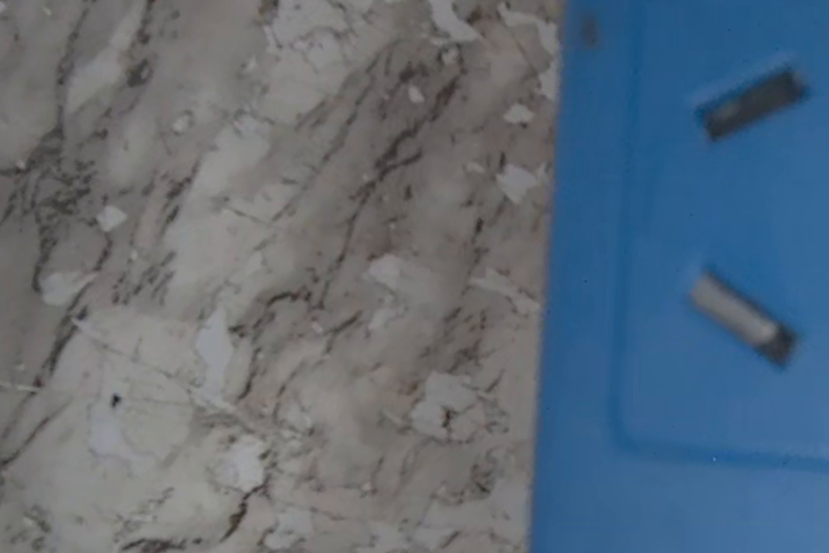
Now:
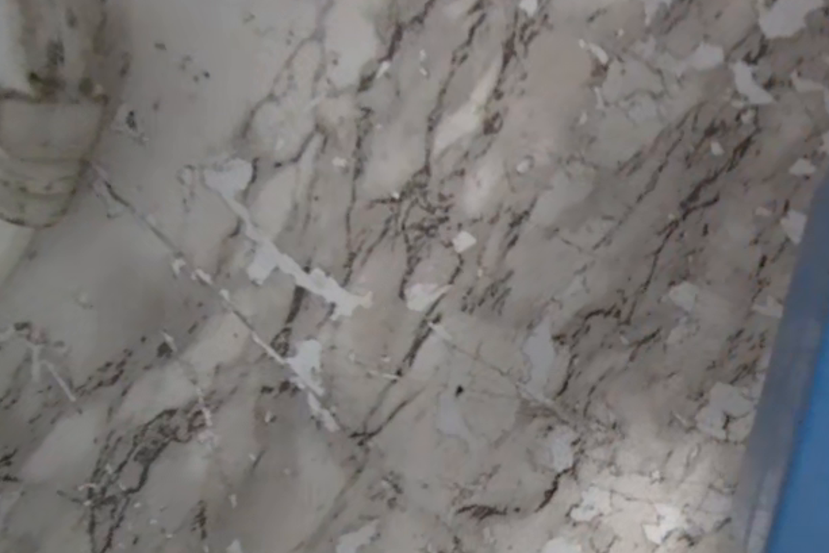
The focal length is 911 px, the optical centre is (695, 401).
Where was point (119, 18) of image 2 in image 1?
out of view
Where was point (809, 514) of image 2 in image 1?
moved
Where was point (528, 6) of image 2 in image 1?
out of view
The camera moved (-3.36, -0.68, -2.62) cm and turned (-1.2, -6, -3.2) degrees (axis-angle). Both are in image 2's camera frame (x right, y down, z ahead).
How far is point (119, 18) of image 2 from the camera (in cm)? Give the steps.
In image 1: out of view, so can't triangulate
Estimated depth ~ 19.7 cm
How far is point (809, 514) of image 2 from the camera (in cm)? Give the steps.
In image 1: it moved, so can't triangulate
Estimated depth ~ 9.0 cm
